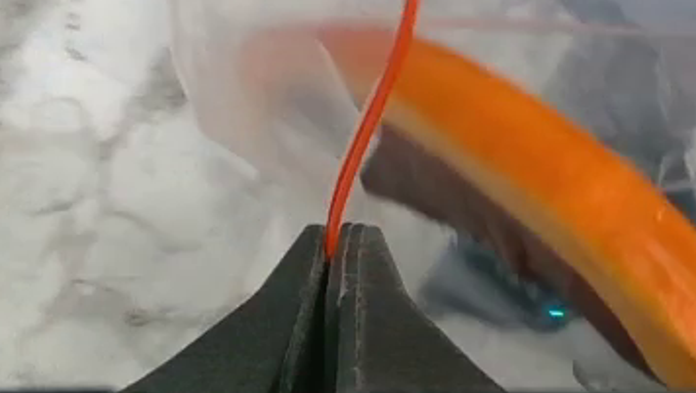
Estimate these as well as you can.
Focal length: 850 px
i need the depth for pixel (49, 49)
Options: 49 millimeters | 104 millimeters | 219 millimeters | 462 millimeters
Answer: 462 millimeters
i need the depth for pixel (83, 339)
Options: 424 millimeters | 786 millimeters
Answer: 424 millimeters
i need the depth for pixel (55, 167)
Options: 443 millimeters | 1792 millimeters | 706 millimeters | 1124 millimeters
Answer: 443 millimeters
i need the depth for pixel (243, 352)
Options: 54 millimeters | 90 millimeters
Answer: 90 millimeters
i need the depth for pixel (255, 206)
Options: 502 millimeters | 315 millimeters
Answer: 502 millimeters
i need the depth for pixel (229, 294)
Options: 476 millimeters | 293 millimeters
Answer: 476 millimeters
